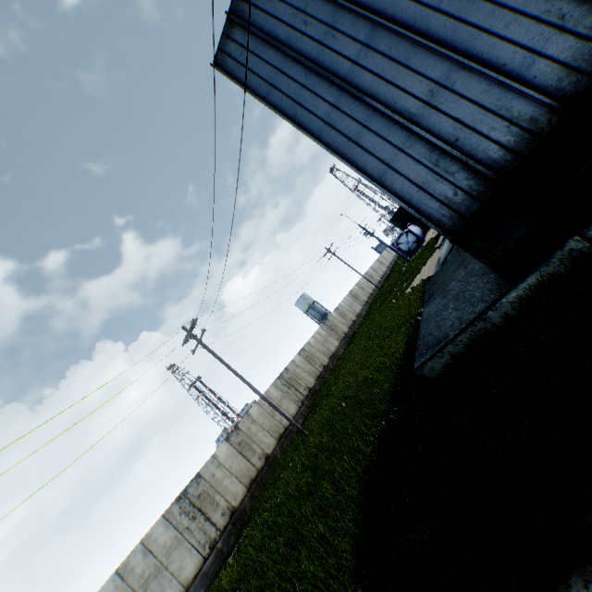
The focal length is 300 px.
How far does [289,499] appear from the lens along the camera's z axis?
10945 mm

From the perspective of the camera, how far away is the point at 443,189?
22.0ft

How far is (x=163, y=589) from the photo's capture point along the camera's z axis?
12.5 m

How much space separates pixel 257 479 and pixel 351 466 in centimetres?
1217

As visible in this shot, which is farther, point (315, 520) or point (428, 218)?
point (315, 520)

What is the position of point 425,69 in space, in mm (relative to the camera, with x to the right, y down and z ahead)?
(2854, -4966, 6500)

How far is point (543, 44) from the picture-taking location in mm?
5387

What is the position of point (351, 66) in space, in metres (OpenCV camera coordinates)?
(1.38, -5.75, 7.40)

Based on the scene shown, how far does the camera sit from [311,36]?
25.8 ft

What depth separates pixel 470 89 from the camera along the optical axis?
6.11 m

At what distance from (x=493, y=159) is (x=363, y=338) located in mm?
18457

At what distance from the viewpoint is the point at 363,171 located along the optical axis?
7680 mm

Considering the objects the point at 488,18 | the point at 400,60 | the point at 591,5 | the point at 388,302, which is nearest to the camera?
the point at 591,5

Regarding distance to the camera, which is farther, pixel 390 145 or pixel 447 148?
pixel 390 145

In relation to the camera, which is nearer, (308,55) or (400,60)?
(400,60)

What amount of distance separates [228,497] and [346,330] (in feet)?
73.2

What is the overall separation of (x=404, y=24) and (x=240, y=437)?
20556 millimetres

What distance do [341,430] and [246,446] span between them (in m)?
9.91

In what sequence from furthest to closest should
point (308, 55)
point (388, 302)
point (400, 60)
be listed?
1. point (388, 302)
2. point (308, 55)
3. point (400, 60)

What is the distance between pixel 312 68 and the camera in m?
8.00

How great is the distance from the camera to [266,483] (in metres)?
16.5

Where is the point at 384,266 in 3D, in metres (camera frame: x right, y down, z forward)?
(18.17, -5.99, 60.88)

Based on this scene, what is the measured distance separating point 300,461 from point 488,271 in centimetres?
1052
